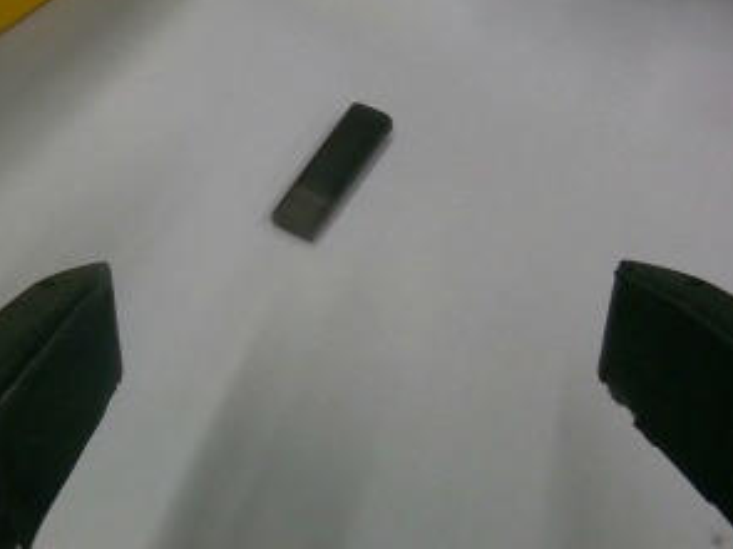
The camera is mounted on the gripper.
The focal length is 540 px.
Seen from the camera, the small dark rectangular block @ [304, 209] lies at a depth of 0.18 m.
